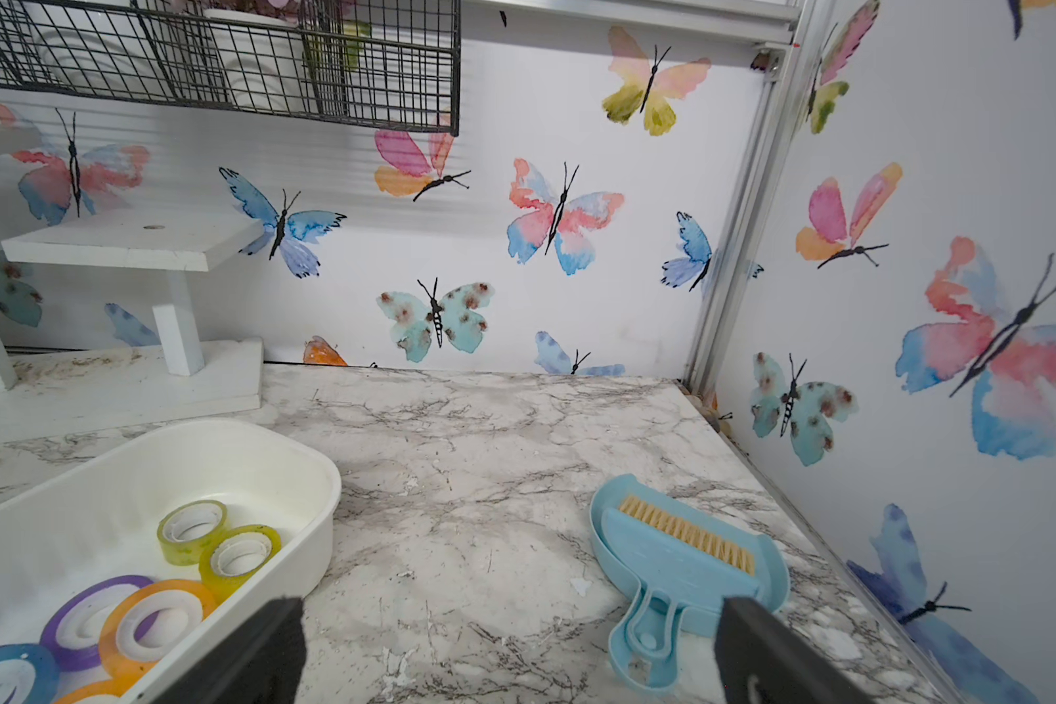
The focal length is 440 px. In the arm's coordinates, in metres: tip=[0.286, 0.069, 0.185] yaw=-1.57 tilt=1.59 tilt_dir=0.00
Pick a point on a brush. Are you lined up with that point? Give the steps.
Brush: at (683, 558)
Where the gripper would land if lowered vertically: below the image
Offset right in the image: about 0.147 m
Offset up in the image: about 0.177 m
Image right, in the arm's axes = (cos(yaw), sin(yaw)) = (cos(-1.57), sin(-1.57)) = (0.001, -1.000)
Image up, in the arm's axes = (-sin(yaw), cos(yaw)) = (1.000, 0.001)
Move = offset right * image right + offset up * image up = 0.147 * (0.001, -1.000) + 0.177 * (1.000, 0.001) = (0.177, -0.147) m
Target = tip + move = (0.286, 0.069) + (0.177, -0.147) = (0.463, -0.078) m
Length of the move = sqrt(0.177^2 + (-0.147)^2) = 0.230 m
Lined up (within 0.02 m)? 0.230 >= 0.02, so no
